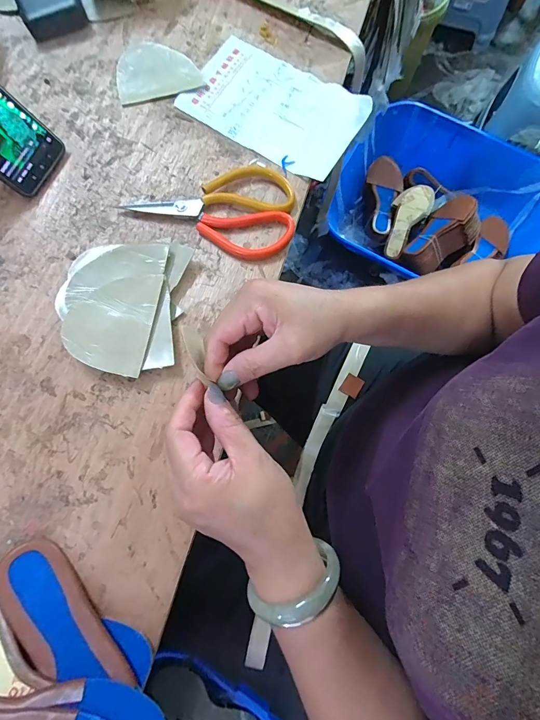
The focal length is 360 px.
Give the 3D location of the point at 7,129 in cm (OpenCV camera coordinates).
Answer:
(-27.4, -24.1, 37.1)

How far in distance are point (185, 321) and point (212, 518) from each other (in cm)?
21.2

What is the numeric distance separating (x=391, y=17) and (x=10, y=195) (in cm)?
60.5

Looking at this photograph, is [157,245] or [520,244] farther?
[520,244]

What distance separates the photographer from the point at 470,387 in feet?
0.72

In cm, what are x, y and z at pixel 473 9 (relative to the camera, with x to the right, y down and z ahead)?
(68.0, -116.9, 118.7)

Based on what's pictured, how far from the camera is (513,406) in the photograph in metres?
0.19

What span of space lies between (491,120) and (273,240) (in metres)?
1.26

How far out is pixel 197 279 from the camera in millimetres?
383

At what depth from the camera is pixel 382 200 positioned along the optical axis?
3.415ft

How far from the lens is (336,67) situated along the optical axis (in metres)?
0.44

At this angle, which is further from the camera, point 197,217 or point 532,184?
point 532,184

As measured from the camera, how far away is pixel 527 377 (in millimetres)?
194

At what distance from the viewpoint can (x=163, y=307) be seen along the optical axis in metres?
0.36

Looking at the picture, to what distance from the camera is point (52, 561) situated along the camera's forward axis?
0.32 m

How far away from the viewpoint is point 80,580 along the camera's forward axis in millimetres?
317

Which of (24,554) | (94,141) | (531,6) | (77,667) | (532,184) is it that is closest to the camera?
(77,667)

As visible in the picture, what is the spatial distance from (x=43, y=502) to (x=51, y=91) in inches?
18.75

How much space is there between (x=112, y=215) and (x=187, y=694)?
35.52 inches

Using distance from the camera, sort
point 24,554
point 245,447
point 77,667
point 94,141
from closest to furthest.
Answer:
point 245,447 < point 77,667 < point 24,554 < point 94,141

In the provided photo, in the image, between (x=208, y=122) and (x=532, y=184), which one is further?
(x=532, y=184)

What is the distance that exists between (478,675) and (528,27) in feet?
6.52

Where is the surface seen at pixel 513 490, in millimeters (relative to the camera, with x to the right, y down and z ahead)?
(124, 66, 181)
